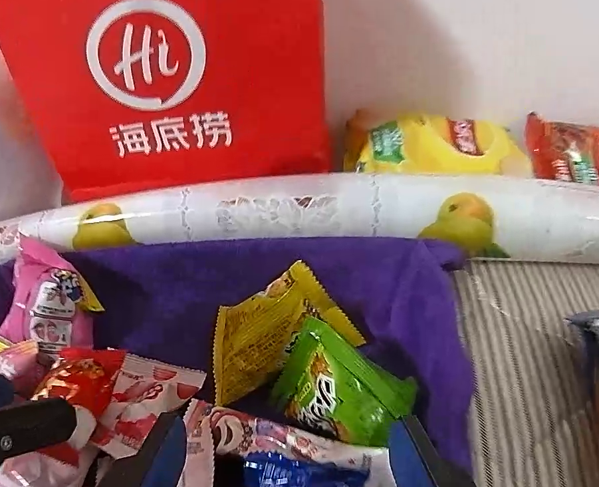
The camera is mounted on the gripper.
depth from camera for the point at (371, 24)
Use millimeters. 330 millimeters
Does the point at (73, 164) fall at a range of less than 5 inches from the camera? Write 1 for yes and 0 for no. 0
